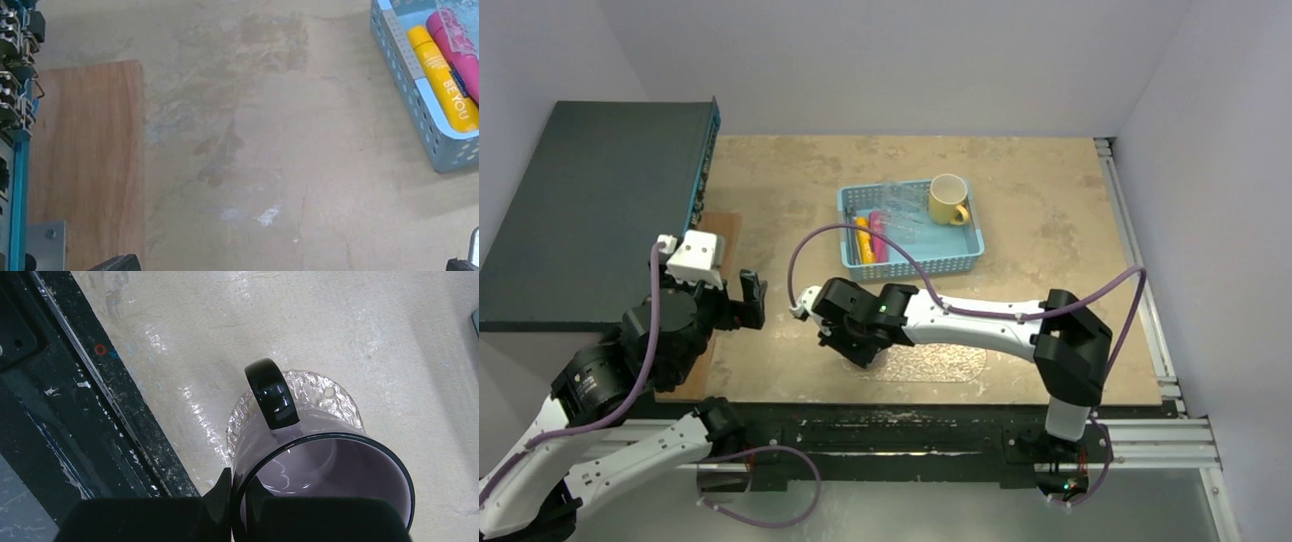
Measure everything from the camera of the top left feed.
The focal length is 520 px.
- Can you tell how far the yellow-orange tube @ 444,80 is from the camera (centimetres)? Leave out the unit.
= 49.2
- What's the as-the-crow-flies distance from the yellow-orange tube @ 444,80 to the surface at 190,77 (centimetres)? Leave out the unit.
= 25.9
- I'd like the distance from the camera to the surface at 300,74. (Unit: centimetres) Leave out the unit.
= 55.0
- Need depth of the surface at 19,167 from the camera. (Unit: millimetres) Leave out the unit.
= 206
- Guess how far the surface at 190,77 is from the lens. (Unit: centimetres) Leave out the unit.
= 56.6
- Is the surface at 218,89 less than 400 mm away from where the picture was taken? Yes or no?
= No.
